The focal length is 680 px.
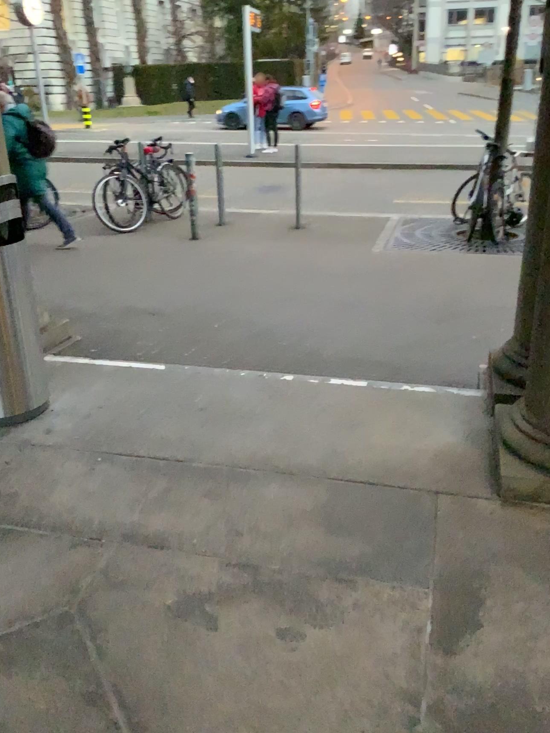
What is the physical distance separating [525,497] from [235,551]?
1017 millimetres

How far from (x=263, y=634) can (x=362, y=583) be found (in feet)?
1.14

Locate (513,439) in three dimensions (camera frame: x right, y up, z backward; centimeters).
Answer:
(85, -26, -243)

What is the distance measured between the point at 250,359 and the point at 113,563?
2.12 metres

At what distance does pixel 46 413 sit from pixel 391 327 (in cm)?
242

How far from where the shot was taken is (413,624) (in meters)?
1.85

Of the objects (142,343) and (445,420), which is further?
(142,343)

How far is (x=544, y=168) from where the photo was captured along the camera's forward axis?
2.59 m

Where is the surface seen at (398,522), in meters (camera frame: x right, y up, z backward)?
(0.41, -0.52, -2.29)

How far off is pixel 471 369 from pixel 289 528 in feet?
6.60

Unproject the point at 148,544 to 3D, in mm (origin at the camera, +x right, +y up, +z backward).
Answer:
(-406, -574, -2202)

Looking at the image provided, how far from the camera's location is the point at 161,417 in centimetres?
307

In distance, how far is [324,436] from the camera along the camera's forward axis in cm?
287

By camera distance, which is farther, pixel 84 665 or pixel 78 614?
pixel 78 614

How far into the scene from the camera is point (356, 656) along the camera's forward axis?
1.76 m

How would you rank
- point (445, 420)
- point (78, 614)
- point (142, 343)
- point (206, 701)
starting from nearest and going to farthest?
1. point (206, 701)
2. point (78, 614)
3. point (445, 420)
4. point (142, 343)

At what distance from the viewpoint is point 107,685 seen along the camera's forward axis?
5.55ft

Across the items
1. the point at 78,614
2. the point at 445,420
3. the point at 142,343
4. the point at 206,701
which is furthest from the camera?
the point at 142,343

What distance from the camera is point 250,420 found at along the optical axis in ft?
9.94

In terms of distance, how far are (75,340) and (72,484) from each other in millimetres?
1959

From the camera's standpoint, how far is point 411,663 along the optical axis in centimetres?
174

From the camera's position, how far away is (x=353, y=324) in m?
4.68

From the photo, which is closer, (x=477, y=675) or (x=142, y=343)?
(x=477, y=675)
